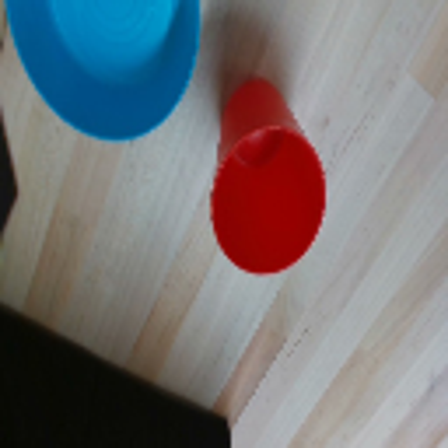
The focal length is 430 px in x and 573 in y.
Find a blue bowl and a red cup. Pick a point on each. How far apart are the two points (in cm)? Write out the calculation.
Blue bowl: pixel (110, 68), depth ≈ 31.0 cm
Red cup: pixel (267, 197), depth ≈ 32.6 cm
Offset across the image ≈ 13.3 cm
Depth offset = 32.6 - 31.0 = 1.6 cm
Distance = √(offset across the image² + depth offset²) = √(13.3² + 1.6²) = 13.4 cm
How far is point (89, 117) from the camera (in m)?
0.290
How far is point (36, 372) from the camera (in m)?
0.386
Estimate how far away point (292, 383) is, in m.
0.459
